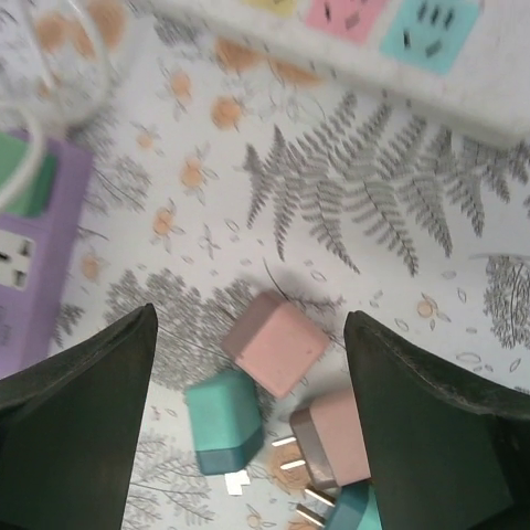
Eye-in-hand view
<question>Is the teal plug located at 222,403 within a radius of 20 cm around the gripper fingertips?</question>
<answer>Yes.</answer>
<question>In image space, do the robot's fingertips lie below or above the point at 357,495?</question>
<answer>The robot's fingertips appear above the point at 357,495 in the photo.</answer>
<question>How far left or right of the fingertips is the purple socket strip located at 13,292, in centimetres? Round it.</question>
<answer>About 15 cm to the left, I think.</answer>
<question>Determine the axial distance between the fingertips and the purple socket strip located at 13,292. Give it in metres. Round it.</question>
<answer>Approximately 0.08 m.</answer>
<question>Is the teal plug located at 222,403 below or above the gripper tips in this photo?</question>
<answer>In the photo, the teal plug located at 222,403 is below the gripper tips.</answer>
